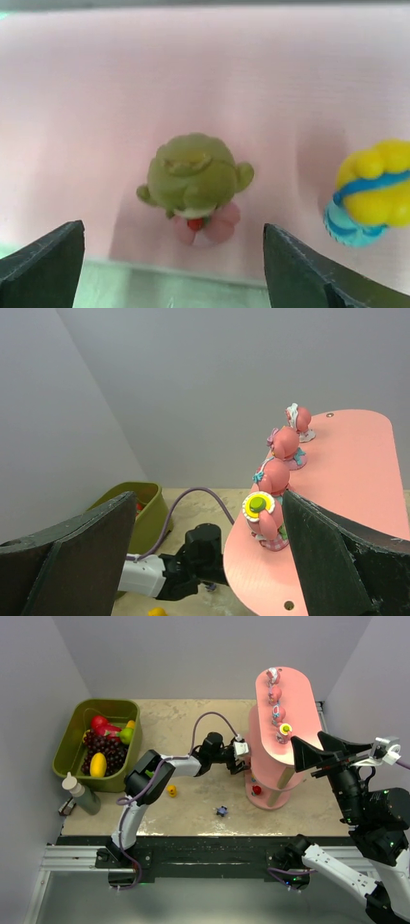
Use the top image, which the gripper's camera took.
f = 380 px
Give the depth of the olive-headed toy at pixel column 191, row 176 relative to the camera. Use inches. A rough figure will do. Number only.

5

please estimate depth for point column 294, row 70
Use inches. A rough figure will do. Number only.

8

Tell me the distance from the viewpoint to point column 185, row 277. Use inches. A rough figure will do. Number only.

8

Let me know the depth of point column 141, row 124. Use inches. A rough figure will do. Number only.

8

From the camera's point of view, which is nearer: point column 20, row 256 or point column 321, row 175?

point column 20, row 256

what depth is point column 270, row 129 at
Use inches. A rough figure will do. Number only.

8

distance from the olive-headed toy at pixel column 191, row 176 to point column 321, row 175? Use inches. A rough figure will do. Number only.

3

